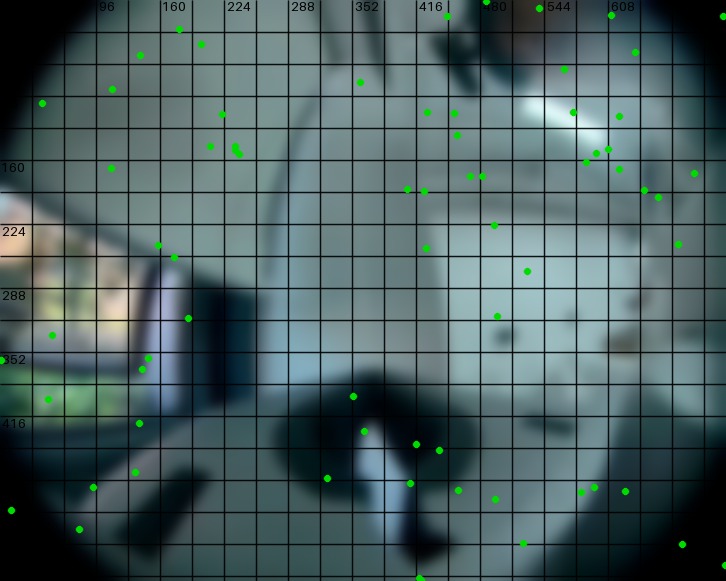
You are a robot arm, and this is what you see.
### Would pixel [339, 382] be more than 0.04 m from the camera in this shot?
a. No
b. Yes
b. Yes

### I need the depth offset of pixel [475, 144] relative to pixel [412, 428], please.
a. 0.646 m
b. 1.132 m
b. 1.132 m

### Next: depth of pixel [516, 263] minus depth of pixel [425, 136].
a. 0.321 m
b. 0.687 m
a. 0.321 m

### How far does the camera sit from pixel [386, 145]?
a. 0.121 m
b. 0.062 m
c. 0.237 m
c. 0.237 m

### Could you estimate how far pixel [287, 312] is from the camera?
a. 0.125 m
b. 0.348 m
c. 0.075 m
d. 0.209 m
d. 0.209 m

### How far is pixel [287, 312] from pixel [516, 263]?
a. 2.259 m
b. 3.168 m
a. 2.259 m

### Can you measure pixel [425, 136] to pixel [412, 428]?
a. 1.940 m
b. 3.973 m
a. 1.940 m

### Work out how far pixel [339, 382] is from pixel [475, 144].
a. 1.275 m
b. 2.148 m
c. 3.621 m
b. 2.148 m

